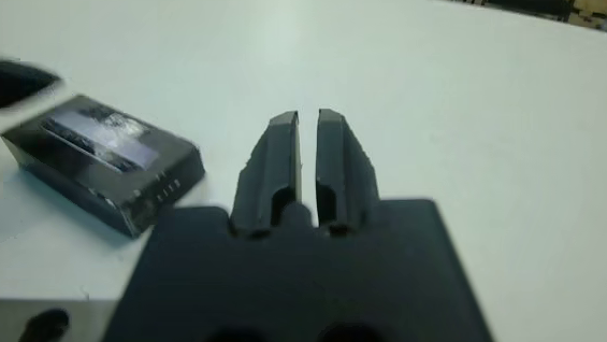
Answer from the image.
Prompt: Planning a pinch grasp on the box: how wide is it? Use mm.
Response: 60 mm

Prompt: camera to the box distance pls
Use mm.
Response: 175 mm

